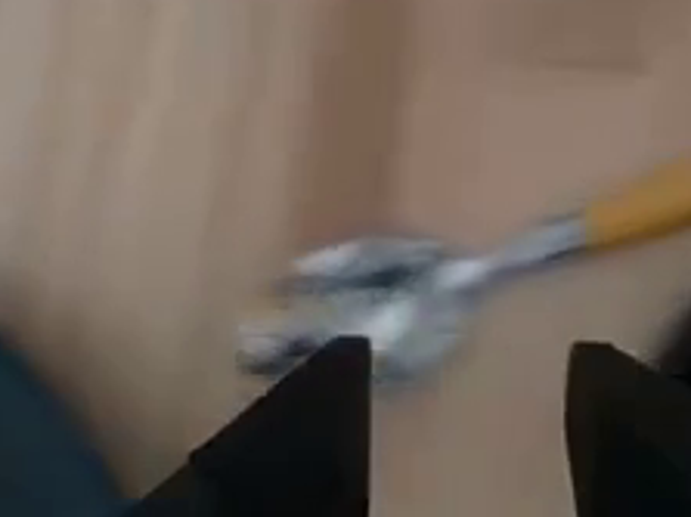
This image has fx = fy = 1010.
Prompt: Please report the distance between the lens and point (342, 450).
Response: 8.2 cm

Prompt: From the camera, how far is point (419, 165)?
Response: 27.9 cm

Prompt: Is the gap between the camera and point (206, 382) smaller than 70 cm?
Response: Yes

Prompt: Could you check if point (398, 109) is closer to the camera than 20 cm?
Response: No

Prompt: I'd like the distance from the camera to point (85, 106).
Response: 30.9 cm

Prompt: What's the straight distance from point (85, 106) over to point (398, 109)?
Response: 9.8 cm

Prompt: Say whether point (299, 72) is located less than 57 cm from the camera that shot this.
Response: Yes

Prompt: What's the z-distance of point (615, 212) from the camera?
Response: 26.0 cm

